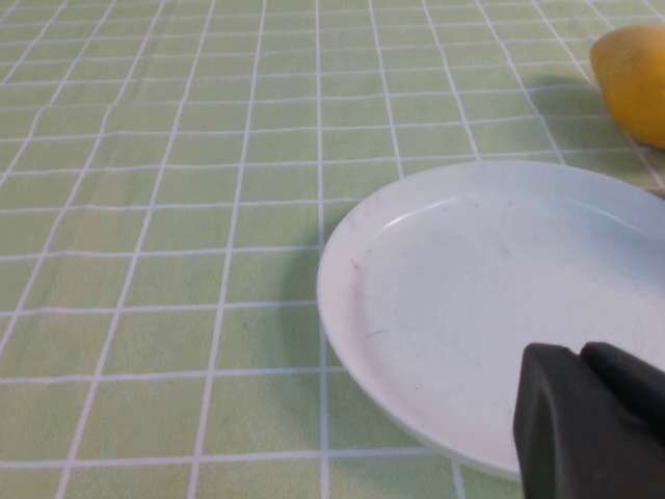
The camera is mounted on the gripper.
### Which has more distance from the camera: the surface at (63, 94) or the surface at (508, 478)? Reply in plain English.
The surface at (63, 94), I'd say.

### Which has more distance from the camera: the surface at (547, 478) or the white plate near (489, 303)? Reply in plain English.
The white plate near (489, 303), I'd say.

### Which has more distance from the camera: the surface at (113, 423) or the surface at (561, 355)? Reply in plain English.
The surface at (113, 423), I'd say.

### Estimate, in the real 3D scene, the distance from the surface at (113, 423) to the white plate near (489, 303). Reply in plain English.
My estimate is 171 mm.

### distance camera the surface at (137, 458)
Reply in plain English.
242 mm or so.

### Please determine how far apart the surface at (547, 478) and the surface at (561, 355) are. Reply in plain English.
About 20 mm apart.

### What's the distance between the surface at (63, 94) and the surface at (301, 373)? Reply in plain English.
Close to 321 mm.

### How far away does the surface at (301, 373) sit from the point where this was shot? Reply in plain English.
Its depth is about 267 mm.

